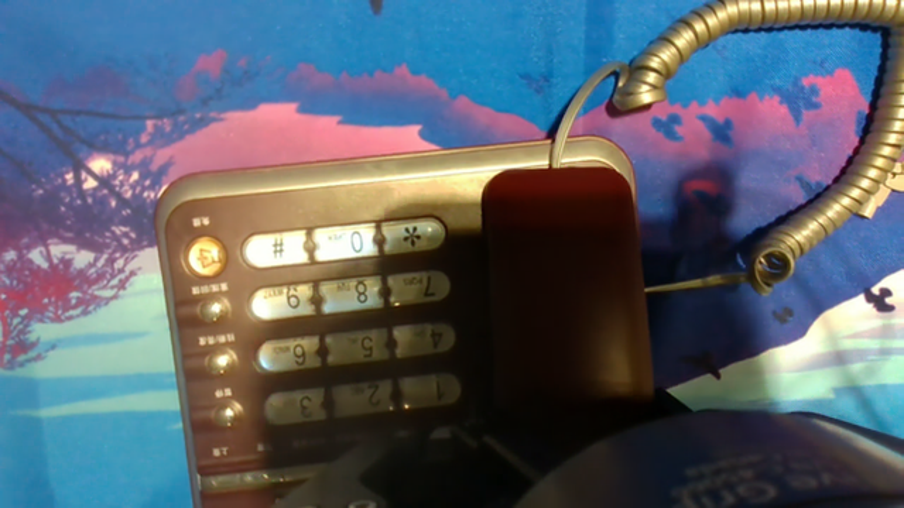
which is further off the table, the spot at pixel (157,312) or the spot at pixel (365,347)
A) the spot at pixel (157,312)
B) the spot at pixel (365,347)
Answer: B
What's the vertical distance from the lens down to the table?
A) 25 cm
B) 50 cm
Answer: A
